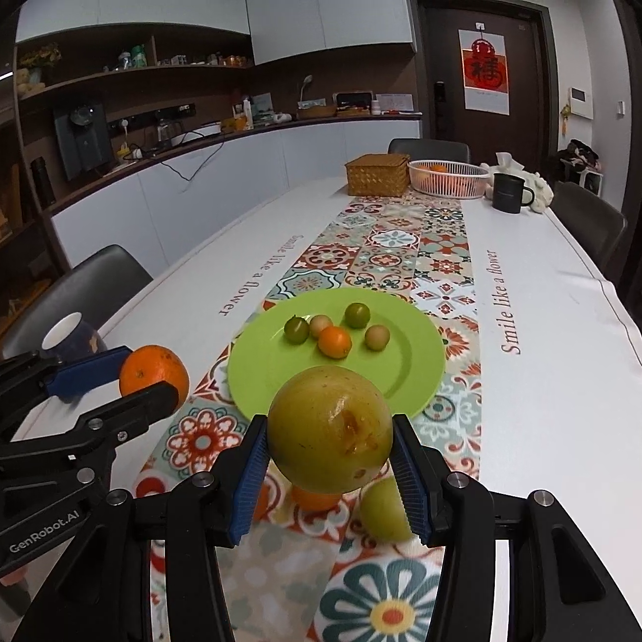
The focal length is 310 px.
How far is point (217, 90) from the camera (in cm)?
145.5
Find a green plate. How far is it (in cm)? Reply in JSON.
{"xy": [408, 371], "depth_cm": 28.0}
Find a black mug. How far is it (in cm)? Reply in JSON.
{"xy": [507, 188], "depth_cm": 60.8}
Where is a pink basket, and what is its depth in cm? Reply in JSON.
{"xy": [461, 181], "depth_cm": 69.9}
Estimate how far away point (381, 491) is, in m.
0.172
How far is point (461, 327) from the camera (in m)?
0.335
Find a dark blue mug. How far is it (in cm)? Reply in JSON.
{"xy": [71, 340], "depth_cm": 28.0}
